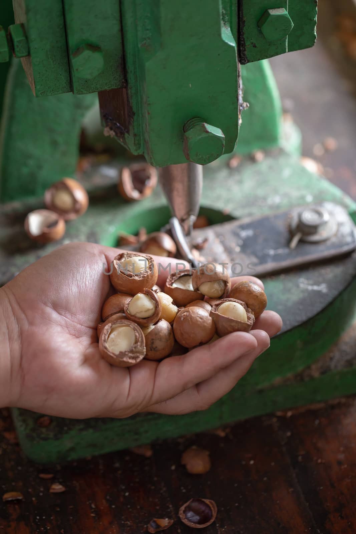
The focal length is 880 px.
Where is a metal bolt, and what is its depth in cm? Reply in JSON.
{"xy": [202, 142], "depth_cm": 40.2}
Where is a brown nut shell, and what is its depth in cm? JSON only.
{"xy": [123, 355], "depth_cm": 43.9}
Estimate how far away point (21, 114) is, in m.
0.573
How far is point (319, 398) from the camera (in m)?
0.538
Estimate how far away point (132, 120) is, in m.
0.422
